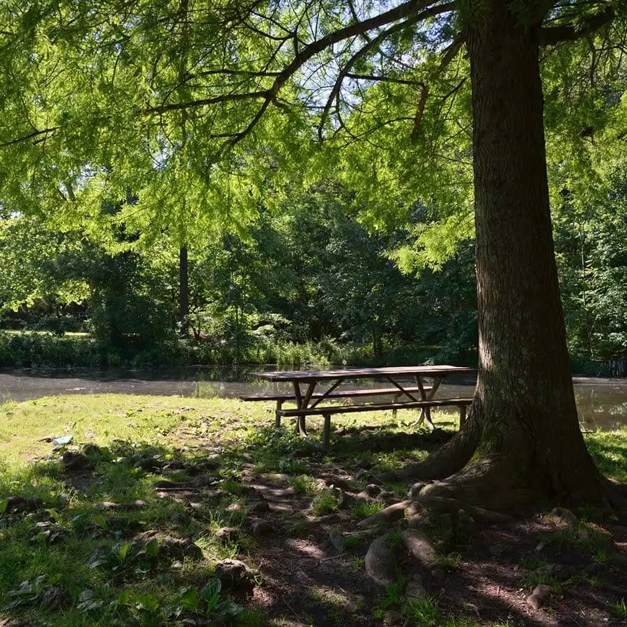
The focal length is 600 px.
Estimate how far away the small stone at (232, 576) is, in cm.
322.3
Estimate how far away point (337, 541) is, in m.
3.860
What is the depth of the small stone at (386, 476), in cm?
539.1
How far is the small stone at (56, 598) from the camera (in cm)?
306.6
